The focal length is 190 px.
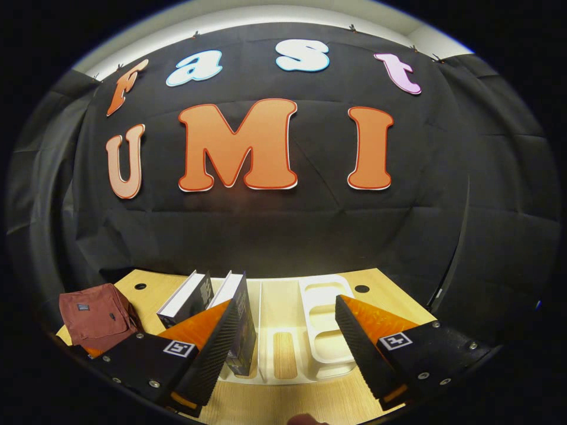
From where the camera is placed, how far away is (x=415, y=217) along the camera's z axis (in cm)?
57.9

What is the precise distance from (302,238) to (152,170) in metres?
0.54

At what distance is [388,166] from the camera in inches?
19.94

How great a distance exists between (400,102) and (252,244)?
2.443 ft

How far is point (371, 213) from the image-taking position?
55.8 centimetres

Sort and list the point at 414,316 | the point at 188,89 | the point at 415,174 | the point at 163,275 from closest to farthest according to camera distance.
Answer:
the point at 414,316 → the point at 188,89 → the point at 415,174 → the point at 163,275

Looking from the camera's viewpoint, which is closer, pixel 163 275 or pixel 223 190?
pixel 223 190

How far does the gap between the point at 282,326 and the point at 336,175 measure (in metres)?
0.47

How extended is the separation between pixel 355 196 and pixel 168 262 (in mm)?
709

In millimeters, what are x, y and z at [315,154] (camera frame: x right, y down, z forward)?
(85, -177, 484)

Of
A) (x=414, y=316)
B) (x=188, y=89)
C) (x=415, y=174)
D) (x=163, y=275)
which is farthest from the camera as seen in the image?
(x=163, y=275)

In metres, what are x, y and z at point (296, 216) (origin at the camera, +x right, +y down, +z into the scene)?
(0.038, 0.014, 0.547)

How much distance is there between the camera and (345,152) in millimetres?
487

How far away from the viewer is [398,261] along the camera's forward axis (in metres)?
0.65

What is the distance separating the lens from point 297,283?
0.36 m

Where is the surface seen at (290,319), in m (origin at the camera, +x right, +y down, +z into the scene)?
(0.018, 0.283, 0.379)

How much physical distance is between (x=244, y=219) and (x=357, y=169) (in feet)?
1.19

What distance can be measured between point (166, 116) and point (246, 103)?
265mm

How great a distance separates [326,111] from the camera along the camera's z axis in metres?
0.45

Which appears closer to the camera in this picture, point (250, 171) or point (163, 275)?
point (250, 171)

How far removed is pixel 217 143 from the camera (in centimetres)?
46.5

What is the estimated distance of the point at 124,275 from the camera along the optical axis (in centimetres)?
58.6

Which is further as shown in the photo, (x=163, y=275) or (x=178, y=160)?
(x=163, y=275)
